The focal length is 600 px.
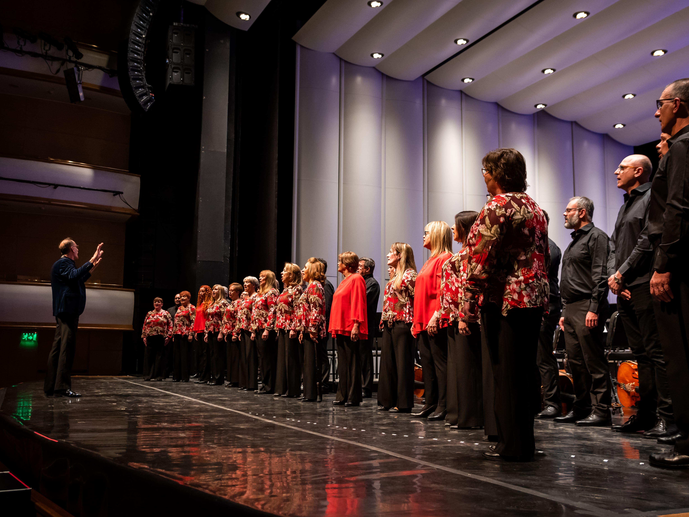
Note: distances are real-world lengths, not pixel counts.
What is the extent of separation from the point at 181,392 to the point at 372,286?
276cm

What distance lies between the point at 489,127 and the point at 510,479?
14.0 metres

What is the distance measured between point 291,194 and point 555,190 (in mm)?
7171

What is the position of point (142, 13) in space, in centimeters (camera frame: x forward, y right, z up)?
(1063, -360, 437)

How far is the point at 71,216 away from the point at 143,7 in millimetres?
6222

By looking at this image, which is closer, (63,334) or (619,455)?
(619,455)

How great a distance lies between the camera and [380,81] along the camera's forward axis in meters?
14.1

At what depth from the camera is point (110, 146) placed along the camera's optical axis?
15.2m

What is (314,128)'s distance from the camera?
1298 cm

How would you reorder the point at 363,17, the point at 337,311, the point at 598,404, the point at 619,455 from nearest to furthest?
the point at 619,455, the point at 598,404, the point at 337,311, the point at 363,17

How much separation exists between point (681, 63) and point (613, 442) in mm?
12009

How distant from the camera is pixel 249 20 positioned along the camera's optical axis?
41.1 ft

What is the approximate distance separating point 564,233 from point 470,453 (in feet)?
43.9

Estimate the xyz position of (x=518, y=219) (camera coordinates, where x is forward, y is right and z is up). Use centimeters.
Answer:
(273, 80, 18)

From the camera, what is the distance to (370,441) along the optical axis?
3272 millimetres

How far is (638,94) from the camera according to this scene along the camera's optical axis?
46.7ft

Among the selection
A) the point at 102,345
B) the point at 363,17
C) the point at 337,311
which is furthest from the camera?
the point at 102,345

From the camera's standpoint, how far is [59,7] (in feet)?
48.2

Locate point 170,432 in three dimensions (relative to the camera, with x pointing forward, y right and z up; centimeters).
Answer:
(345, -100, -101)

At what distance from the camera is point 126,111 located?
15.3 meters

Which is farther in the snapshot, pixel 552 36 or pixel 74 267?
pixel 552 36

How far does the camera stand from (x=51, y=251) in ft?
47.4

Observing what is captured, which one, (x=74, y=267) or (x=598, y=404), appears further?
(x=74, y=267)
